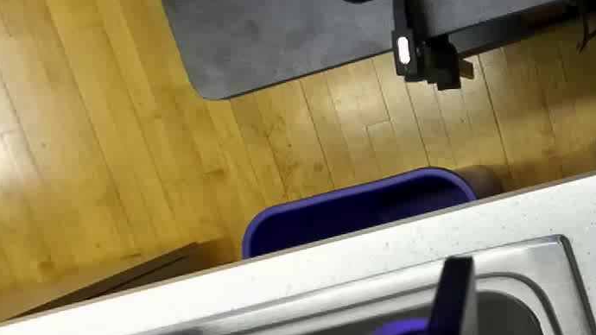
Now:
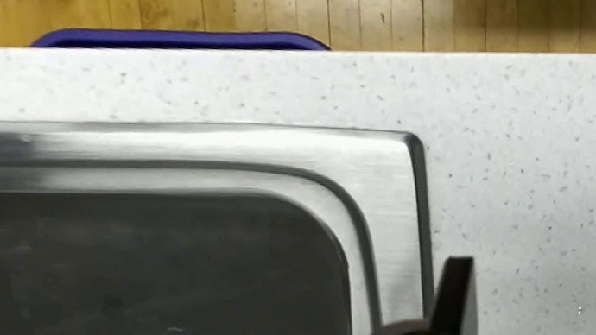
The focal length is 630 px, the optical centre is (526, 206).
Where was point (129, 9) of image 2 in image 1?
[270, 169]
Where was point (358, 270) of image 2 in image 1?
[546, 323]
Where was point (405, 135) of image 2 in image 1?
[556, 237]
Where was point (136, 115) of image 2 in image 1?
[399, 264]
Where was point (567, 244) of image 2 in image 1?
out of view
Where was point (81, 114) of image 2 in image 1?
[368, 272]
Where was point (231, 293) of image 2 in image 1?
out of view
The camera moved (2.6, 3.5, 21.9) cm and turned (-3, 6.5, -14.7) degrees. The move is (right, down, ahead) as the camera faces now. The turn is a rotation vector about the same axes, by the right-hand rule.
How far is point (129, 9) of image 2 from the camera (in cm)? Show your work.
Same point in image 1: (270, 169)
Lens distortion: small
Corrected for the turn = (270, 169) rotated by (3, -6.5, 14.7) degrees = (204, 56)
Disparity in x = 204 - 129 = 75 px
Pixels from centre = 204 - 526 = -322 px
Depth = (focal length * move right - pixels from centre * move ahead) / disparity = (630 * 2.6 - (-322) * 21.9) / 75 = (1638 - (-7051.8)) / 75 = 8689.8 / 75 = 115.9 cm
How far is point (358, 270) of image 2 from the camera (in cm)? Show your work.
Same point in image 1: (546, 323)
Lens distortion: small
Corrected for the turn = (546, 323) rotated by (3, -6.5, 14.7) degrees = (449, 282)
Disparity in x = 449 - 358 = 91 px
Pixels from centre = 449 - 526 = -77 px
Depth = (focal length * move right - pixels from centre * move ahead) / disparity = (630 * 2.6 - (-77) * 21.9) / 91 = (1638 - (-1686.3)) / 91 = 3324.3 / 91 = 36.5 cm
